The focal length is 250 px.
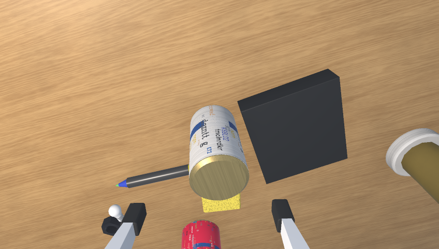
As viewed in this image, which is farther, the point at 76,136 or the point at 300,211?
the point at 300,211

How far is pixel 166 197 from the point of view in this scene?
0.445 metres

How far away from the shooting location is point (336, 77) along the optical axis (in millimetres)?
317

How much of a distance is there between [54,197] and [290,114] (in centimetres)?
40.7

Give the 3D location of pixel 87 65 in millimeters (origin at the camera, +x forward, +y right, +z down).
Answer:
(315, -166, -73)

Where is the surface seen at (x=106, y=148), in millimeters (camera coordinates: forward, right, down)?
(381, -173, 37)

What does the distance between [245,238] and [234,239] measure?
0.080 ft

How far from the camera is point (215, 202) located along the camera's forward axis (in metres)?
0.412

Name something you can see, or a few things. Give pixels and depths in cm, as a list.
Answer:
- marker (155,177): 39.9 cm
- box (296,125): 34.8 cm
- can (216,154): 25.7 cm
- bulb (116,212): 42.8 cm
- nut (110,228): 46.3 cm

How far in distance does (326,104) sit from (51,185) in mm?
440

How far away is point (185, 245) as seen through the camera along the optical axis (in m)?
0.446

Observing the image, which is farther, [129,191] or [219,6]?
[129,191]

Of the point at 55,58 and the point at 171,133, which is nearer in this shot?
the point at 55,58

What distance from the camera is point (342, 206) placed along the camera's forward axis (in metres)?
0.500

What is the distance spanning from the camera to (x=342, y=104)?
1.237 feet

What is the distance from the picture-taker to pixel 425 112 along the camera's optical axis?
0.397 meters

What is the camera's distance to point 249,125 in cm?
34.1

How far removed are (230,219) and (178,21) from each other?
1.214ft
